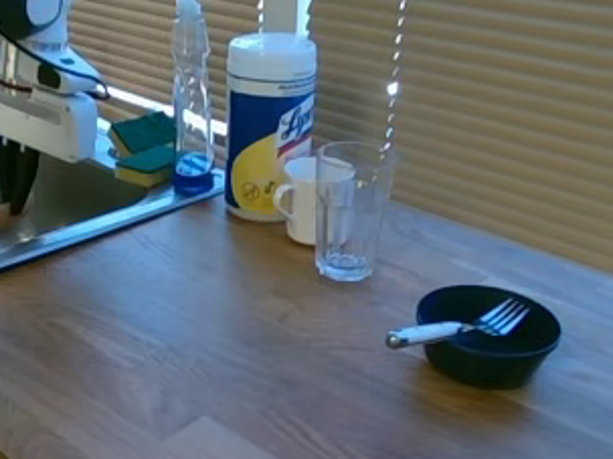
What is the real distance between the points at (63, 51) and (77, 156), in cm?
12.0
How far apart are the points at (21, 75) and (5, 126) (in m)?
0.08
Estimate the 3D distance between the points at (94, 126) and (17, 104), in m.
0.10
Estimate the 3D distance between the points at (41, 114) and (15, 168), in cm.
8.7
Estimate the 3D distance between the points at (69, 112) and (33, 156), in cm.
10.5
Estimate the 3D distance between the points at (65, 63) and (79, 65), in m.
0.02
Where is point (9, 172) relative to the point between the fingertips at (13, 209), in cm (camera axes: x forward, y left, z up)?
-3.2, -0.3, 4.0
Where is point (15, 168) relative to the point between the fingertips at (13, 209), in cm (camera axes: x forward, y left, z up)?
-3.9, -1.2, 4.4
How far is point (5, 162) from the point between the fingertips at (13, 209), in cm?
6.2
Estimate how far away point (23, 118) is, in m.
0.94
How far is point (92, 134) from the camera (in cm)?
93.1
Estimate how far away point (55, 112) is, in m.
0.92
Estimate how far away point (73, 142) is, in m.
0.91
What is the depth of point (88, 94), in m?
0.92
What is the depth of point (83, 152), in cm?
92.9
